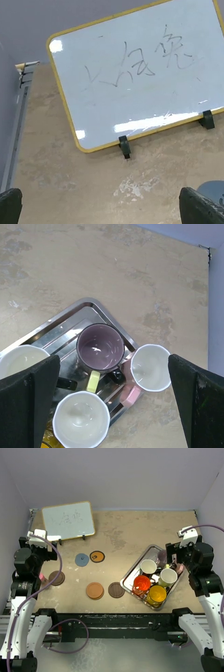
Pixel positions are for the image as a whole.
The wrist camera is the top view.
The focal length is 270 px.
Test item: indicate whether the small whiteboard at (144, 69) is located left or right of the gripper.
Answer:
right
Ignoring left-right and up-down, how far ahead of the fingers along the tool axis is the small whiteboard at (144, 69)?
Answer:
roughly 12.7 inches
